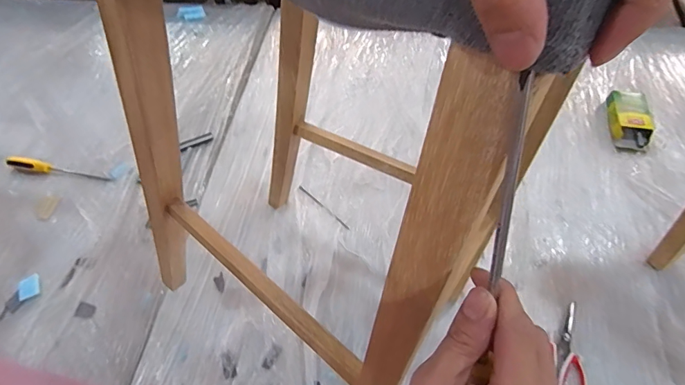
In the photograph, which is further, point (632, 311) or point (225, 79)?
point (225, 79)

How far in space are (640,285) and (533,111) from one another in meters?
0.817

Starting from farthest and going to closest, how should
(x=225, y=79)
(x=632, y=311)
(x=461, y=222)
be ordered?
(x=225, y=79) → (x=632, y=311) → (x=461, y=222)

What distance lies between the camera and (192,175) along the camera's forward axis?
99.2 cm

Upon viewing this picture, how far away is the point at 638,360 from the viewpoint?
2.423 ft

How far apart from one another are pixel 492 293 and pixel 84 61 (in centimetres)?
136.4

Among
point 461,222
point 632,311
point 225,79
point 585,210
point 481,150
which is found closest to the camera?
point 481,150

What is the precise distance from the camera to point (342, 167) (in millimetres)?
959

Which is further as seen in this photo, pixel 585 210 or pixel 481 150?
pixel 585 210

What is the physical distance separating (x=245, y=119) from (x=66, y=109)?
1.720ft

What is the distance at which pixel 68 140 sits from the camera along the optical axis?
1081 mm

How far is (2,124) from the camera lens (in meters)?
1.118

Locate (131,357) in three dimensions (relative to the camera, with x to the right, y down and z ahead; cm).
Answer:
(-40.6, 31.8, 79.7)

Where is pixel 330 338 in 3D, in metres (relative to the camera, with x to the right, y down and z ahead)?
(-0.013, 0.162, 0.457)

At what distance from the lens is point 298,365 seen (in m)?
0.762

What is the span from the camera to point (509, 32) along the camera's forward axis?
0.149 metres

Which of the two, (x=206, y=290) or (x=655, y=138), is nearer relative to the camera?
(x=206, y=290)

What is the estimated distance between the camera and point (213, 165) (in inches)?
39.58

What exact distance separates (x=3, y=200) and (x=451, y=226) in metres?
1.161

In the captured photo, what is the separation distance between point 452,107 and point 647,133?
98.7 centimetres

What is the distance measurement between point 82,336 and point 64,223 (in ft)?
0.909

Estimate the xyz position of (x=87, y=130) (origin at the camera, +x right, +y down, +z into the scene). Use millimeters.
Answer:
(-671, -163, 1090)

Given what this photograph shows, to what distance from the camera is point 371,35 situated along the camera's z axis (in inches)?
47.05
